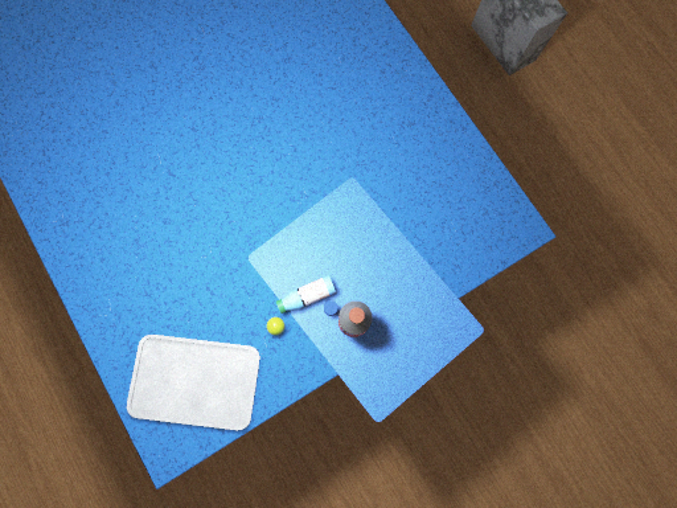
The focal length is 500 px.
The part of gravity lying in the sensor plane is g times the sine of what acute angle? 12 degrees
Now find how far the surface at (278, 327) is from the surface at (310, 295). 9.6 cm
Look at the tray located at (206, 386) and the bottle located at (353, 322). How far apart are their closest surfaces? 18.3 cm
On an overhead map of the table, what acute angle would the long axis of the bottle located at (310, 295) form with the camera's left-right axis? 24 degrees
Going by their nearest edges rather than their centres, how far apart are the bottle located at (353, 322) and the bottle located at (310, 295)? 3.9 cm
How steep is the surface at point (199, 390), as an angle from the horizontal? 0 degrees
